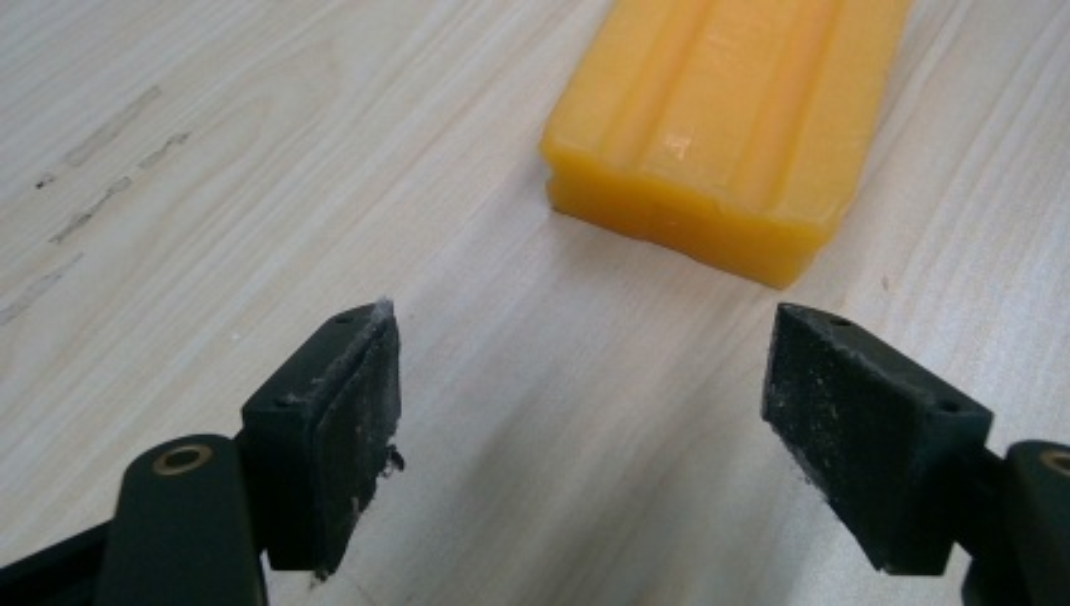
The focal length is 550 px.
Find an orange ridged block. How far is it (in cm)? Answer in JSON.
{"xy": [707, 137], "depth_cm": 12.4}
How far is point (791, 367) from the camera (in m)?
0.09
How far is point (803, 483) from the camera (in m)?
0.12
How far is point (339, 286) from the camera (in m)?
0.15
